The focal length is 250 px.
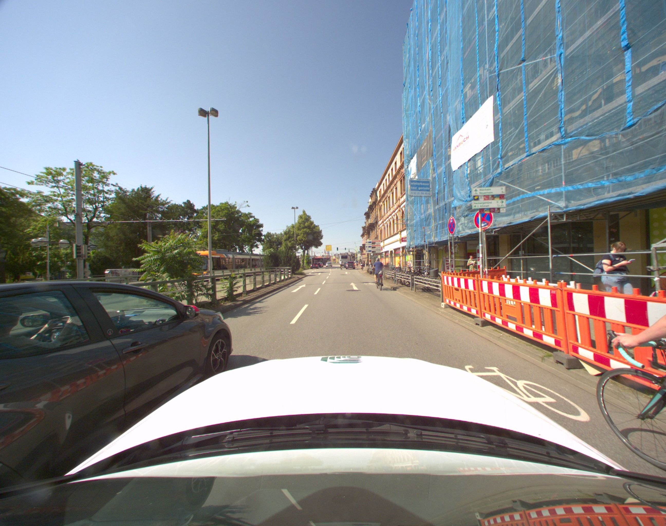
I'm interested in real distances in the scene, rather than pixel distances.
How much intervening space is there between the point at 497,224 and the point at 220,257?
26463 mm

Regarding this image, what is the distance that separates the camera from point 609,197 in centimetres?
553

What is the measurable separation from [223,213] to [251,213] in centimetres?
645

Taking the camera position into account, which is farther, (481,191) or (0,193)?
(0,193)

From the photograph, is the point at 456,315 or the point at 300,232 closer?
the point at 456,315

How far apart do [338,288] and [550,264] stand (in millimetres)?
10101

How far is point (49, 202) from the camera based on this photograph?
38.8m

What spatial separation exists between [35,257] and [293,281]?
41.0m

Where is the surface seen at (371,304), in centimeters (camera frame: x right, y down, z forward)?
(122, 153, 889)

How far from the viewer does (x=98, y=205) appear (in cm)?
3909

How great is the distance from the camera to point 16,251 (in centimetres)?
3591

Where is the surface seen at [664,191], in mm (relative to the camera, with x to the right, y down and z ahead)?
(6352, -1347, 4845)

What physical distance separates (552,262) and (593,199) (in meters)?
1.69

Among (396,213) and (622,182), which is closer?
(622,182)

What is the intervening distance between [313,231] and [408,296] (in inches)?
1874

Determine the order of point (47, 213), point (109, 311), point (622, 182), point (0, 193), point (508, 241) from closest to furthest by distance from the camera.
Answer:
point (109, 311)
point (622, 182)
point (508, 241)
point (0, 193)
point (47, 213)

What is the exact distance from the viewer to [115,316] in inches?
81.4

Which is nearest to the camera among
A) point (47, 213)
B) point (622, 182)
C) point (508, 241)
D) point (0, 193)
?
point (622, 182)

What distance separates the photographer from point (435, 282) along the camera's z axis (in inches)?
378

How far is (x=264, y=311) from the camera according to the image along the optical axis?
852 centimetres

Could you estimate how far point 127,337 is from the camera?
223 cm

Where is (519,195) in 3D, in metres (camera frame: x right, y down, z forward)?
(6.04, -2.16, 8.30)

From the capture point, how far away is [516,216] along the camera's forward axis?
27.7 feet
